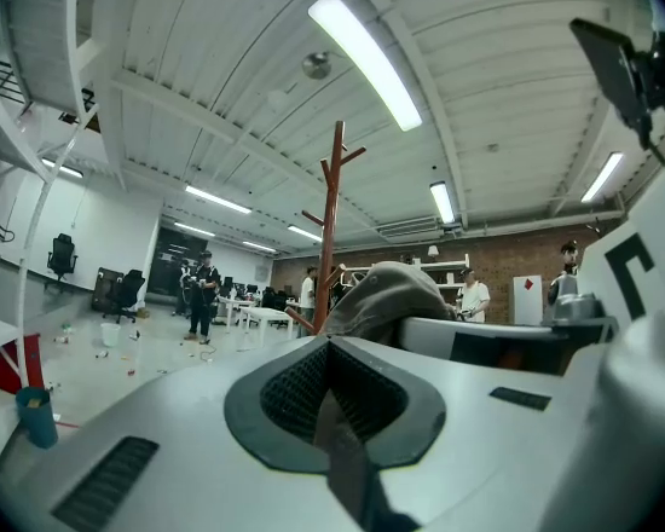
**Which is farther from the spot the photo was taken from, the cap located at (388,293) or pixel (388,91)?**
pixel (388,91)

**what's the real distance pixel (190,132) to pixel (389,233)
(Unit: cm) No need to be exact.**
394cm

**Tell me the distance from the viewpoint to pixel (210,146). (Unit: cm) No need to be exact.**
182cm

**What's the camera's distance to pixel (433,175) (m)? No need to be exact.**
2.16m

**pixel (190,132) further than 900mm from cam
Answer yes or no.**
yes

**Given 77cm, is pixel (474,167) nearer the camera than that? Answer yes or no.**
no

